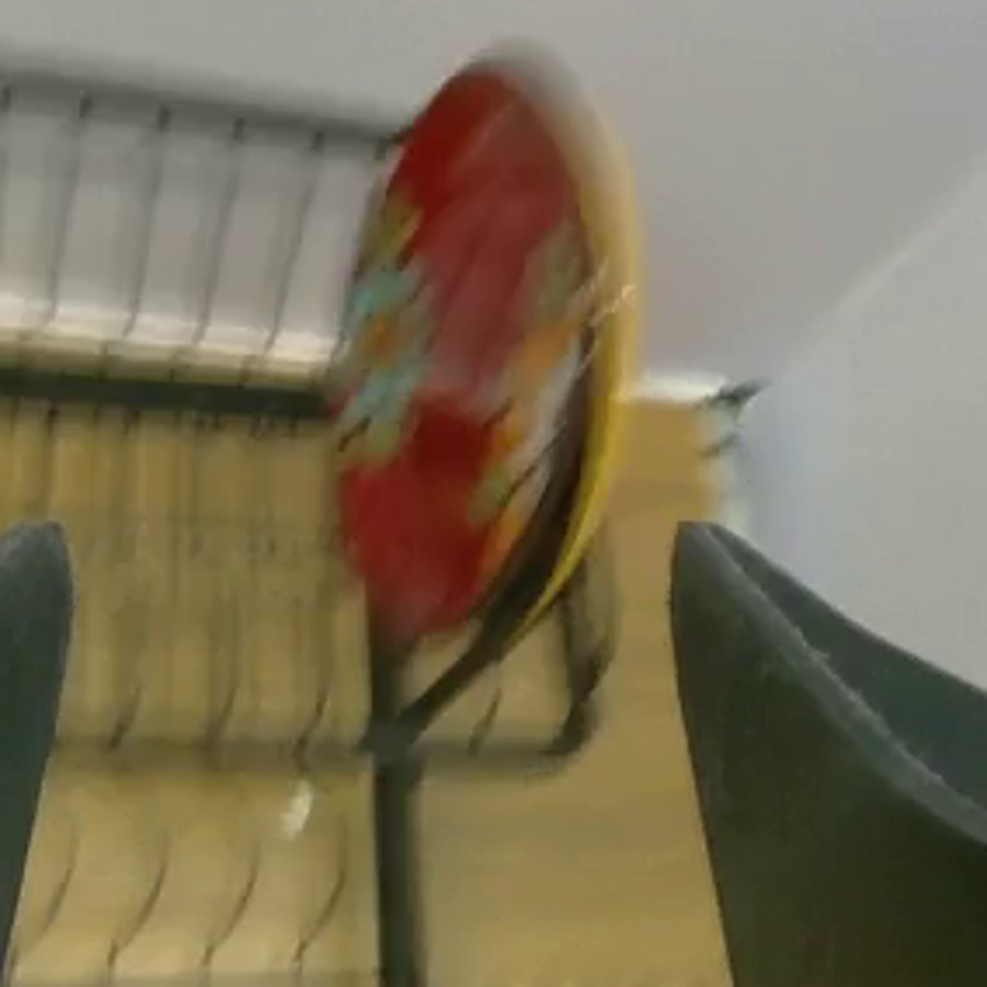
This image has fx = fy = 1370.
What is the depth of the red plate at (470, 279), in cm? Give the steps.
Real span ≈ 15.8 cm
Opposite edges: (412, 636), (507, 64)
Apparent span = √((507 - 412)² + (636 - 64)²) = 580 px
Depth = focal length × real span / apparent span = 1370 × 15.8 / 580 = 37.3 cm
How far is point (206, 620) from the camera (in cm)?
58.2
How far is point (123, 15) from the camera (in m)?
0.495
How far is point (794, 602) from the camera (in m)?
0.115
